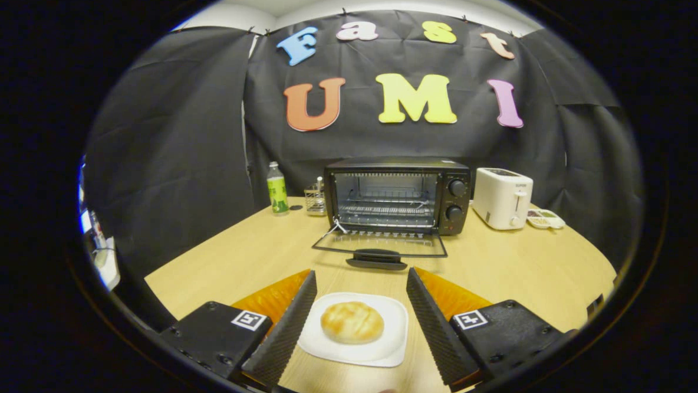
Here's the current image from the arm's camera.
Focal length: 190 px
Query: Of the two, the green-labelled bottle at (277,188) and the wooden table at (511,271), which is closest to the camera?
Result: The wooden table.
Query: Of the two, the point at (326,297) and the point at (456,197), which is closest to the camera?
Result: The point at (326,297).
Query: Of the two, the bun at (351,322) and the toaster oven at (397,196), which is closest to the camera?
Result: The bun.
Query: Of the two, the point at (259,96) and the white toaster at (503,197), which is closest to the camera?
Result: The white toaster at (503,197).
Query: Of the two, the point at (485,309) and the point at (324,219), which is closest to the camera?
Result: The point at (485,309).
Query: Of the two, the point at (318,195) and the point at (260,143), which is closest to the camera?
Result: The point at (318,195).
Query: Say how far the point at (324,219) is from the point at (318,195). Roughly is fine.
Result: About 4 inches.
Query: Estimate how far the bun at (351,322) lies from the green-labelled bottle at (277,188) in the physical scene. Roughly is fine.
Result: About 22 inches.
